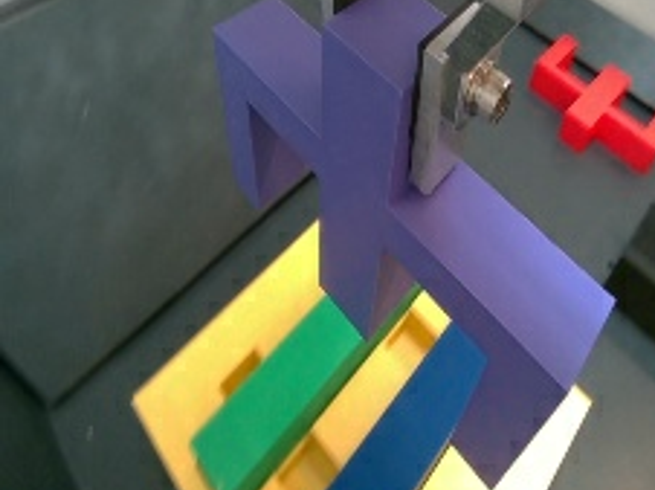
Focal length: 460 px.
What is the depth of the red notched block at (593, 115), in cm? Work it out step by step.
True size ≈ 10.5 cm
Edge pixels: (572, 147), (622, 72)
Size in the image = √((622 - 572)² + (147 - 72)²) = 90 px
Distance = focal length · true size / size in the image = 460 · 10.5 / 90 = 53.7 cm
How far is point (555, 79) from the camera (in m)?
0.545
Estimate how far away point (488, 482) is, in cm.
17.2
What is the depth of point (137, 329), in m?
0.395
